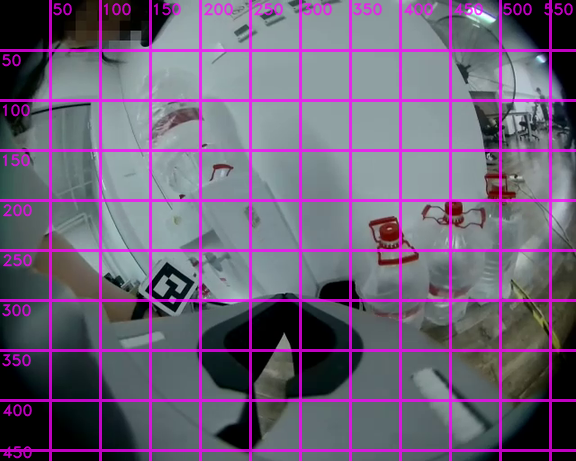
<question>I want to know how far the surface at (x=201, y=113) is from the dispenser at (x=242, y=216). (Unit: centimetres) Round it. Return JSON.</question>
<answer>{"estimate_cm": 38}</answer>
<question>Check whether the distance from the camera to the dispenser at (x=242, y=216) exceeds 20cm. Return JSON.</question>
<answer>{"estimate": true}</answer>
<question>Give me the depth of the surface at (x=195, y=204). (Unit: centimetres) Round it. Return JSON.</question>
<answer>{"estimate_cm": 27}</answer>
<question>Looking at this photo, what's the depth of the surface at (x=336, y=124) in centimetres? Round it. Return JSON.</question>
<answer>{"estimate_cm": 38}</answer>
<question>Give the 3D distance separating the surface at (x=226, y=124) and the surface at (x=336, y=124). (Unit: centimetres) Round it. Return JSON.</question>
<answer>{"estimate_cm": 43}</answer>
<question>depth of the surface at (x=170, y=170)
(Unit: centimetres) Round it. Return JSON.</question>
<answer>{"estimate_cm": 33}</answer>
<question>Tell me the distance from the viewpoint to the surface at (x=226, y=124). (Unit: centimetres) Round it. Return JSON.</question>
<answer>{"estimate_cm": 45}</answer>
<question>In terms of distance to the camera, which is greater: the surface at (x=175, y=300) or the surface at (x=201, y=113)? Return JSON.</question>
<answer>{"estimate": "surface at (x=201, y=113)"}</answer>
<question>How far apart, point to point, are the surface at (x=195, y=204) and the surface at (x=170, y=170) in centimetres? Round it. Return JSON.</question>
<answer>{"estimate_cm": 20}</answer>
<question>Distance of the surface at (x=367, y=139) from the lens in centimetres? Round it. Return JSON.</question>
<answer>{"estimate_cm": 38}</answer>
